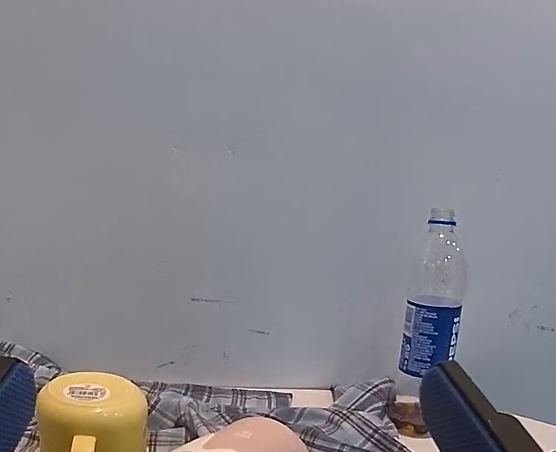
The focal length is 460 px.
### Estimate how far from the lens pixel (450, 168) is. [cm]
~58 centimetres

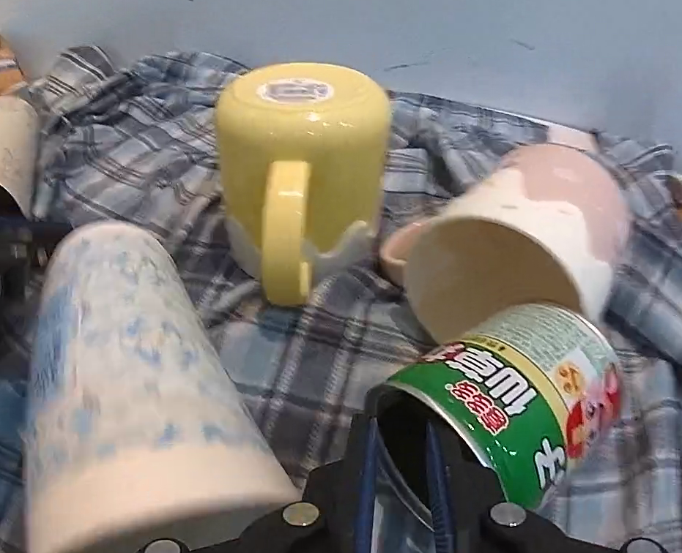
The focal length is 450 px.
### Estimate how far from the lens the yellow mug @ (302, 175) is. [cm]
~17 centimetres

